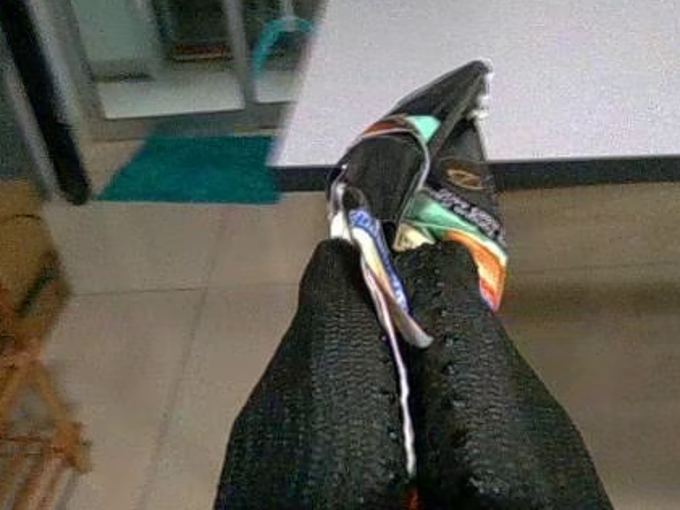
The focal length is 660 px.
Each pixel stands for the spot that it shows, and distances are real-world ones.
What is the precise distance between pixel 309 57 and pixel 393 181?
428mm

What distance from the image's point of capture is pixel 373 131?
0.390 feet

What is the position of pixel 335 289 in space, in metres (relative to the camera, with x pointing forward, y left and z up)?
(0.074, 0.001, -0.004)

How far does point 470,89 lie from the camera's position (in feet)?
0.480

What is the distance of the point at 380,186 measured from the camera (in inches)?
3.95

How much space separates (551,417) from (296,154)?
1.083ft

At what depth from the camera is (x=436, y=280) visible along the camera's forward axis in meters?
0.080

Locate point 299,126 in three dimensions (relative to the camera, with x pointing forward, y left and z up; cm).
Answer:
(41.1, 2.6, 8.2)

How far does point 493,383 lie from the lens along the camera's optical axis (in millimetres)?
65

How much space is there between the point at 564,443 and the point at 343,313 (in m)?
0.025

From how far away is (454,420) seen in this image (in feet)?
0.205

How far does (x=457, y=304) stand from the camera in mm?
75

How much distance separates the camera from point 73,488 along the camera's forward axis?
1.037 meters

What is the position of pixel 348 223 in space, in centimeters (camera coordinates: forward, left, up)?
(8.6, -0.1, 0.4)

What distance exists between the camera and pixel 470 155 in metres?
0.142
